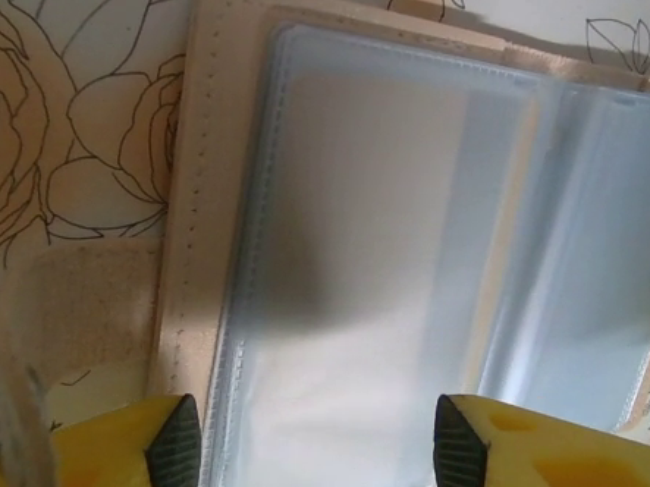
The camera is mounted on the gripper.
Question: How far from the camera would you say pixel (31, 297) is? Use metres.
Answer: 0.085 m

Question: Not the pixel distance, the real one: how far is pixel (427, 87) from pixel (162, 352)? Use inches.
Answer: 2.6 in

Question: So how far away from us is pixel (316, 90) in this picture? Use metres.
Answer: 0.092 m

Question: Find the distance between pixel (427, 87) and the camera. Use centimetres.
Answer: 10.1 cm

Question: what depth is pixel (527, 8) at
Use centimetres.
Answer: 11.1 cm

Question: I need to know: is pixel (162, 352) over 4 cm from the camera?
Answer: yep

